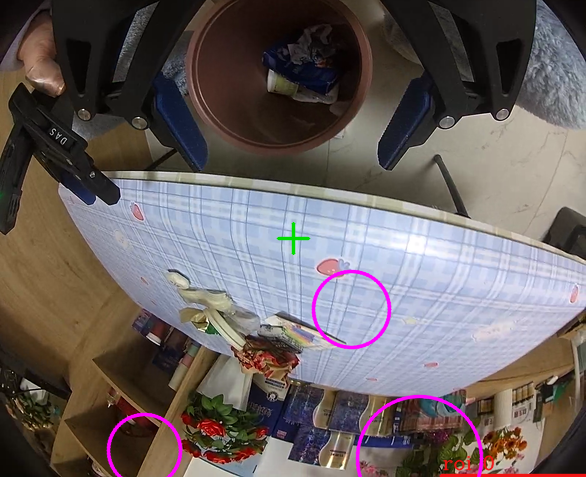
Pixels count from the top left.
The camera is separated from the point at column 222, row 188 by 19.6 cm.
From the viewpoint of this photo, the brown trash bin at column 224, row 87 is 32.0 cm away.
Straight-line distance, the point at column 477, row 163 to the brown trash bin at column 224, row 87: 66.1 cm.
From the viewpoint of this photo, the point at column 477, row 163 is 46.1 cm away.
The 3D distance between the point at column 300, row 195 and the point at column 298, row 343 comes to 23.3 cm.
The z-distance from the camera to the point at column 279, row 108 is 41.2 cm.
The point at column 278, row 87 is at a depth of 39.9 cm.
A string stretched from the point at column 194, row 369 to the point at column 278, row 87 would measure 80.6 cm.
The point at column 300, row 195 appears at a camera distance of 18.5 cm.
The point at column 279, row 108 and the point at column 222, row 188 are 30.6 cm apart.
